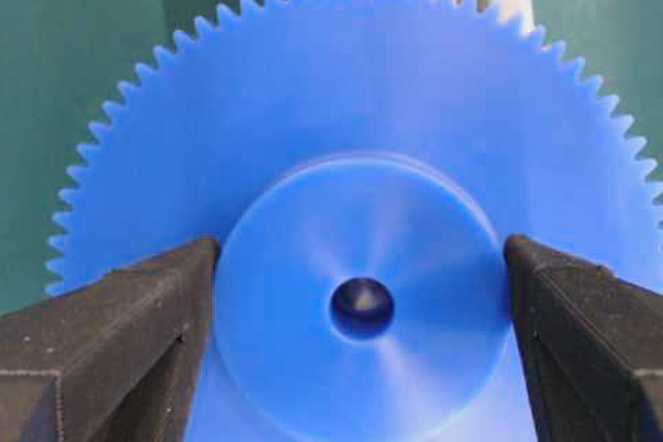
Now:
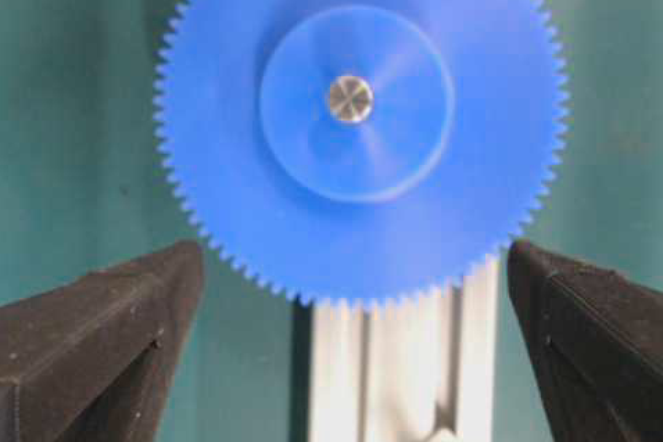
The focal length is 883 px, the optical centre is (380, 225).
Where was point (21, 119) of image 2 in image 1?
[9, 277]
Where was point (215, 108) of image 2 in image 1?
hidden
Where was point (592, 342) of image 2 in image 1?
on the gripper
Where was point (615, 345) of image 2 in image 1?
on the gripper
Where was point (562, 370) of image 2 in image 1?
on the gripper
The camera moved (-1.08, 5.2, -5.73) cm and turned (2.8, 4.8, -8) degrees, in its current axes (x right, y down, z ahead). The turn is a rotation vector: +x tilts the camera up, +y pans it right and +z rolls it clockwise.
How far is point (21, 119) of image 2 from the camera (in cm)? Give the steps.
Match in image 1: (9, 277)
Lens distortion: small
Without the rotation = (9, 277) rotated by (-2.8, -4.8, 8) degrees = (-89, 264)
Parallax in y = 264 - 119 = 145 px
Pixels from centre = 264 - 225 = 39 px
Depth = (focal length × move down - pixels from centre × move ahead) / parallax = (883 × 5.2 - 39 × (-5.73)) / 145 = (4591.6 - (-223.47)) / 145 = 4815.07 / 145 = 33.2 cm
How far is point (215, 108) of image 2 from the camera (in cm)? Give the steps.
Match in image 1: hidden, so can't triangulate
Depth by eye ≈ 27.4 cm
